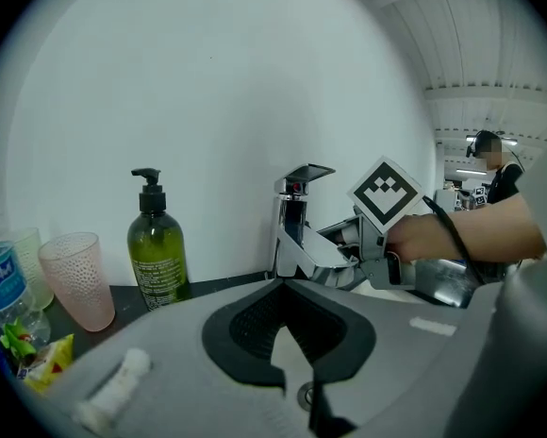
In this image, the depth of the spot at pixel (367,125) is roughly 351 millimetres.
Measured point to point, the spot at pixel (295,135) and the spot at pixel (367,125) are 309 millimetres apart.
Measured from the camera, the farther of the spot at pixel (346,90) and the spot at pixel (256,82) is the spot at pixel (346,90).
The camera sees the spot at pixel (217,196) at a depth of 214 millimetres.
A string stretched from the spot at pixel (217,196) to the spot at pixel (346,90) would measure 447 millimetres.
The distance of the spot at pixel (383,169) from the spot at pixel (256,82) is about 250 millimetres.
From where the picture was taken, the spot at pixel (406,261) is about 133 millimetres away.
